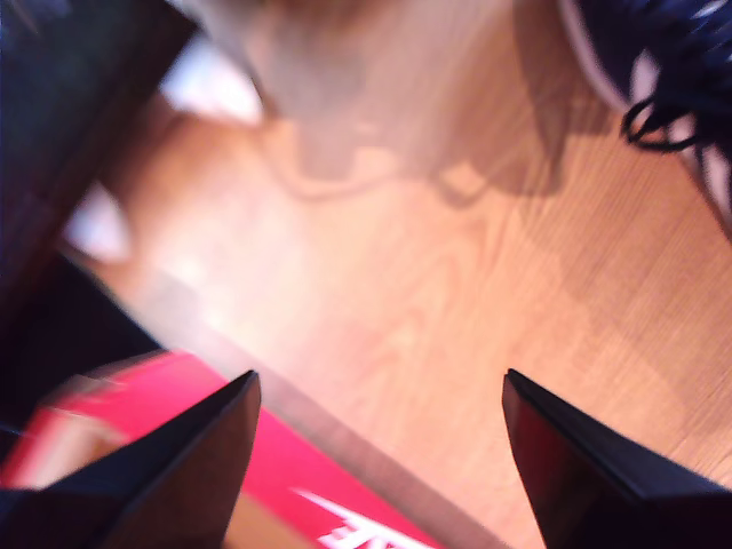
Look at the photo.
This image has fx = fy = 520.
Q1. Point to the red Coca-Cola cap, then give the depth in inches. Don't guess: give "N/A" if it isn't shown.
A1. N/A

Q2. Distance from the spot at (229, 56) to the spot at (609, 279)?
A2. 11 in

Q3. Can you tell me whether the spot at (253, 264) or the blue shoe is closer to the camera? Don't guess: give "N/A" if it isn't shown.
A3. the blue shoe

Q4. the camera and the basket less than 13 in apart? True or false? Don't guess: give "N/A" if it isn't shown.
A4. N/A

